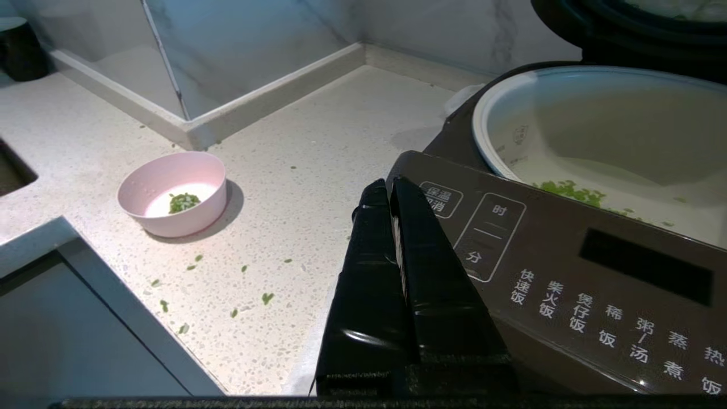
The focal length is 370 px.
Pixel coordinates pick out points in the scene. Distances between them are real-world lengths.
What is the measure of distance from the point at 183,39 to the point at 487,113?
40.8cm

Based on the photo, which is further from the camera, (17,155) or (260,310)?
(17,155)

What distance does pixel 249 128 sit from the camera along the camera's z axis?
0.59 metres

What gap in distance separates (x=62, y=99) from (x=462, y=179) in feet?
2.63

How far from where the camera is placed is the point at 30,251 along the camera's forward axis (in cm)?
44.0

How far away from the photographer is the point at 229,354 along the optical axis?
32.1cm

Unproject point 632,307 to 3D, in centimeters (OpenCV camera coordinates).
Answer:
(9.6, 3.6, 12.9)

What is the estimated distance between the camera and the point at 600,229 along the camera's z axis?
0.503 feet

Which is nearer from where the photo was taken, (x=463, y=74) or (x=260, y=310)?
(x=260, y=310)

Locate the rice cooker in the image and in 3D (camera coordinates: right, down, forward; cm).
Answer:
(568,272), at (8.0, 2.6, 14.2)

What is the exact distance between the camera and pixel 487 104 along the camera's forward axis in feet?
0.96

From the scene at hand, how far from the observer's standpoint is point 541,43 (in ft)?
1.84

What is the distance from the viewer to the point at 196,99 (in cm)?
52.0

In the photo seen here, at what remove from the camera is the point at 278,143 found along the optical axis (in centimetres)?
55.8

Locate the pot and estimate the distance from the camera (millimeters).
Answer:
[597, 130], 356 millimeters

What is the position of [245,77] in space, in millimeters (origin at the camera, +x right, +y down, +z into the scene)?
(-188, -203, 569)

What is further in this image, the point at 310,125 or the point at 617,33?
the point at 310,125

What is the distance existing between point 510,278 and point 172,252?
377mm

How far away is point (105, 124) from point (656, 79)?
2.443 ft
